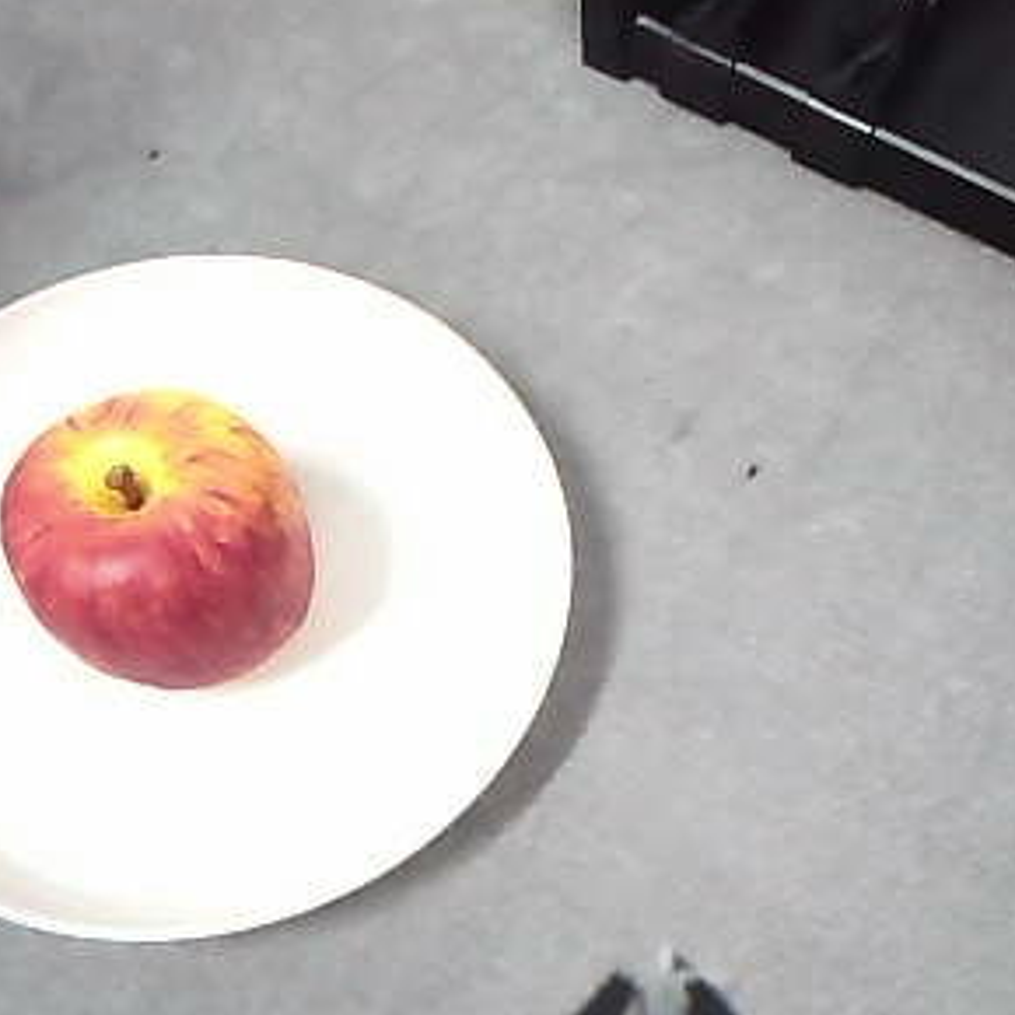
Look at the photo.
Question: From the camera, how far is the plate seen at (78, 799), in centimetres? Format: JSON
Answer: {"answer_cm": 41.7}

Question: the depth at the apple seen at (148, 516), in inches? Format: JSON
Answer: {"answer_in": 14.4}

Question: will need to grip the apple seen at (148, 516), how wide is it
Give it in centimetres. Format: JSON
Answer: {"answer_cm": 6.9}

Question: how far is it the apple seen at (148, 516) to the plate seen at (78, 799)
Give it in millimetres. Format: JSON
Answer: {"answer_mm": 92}

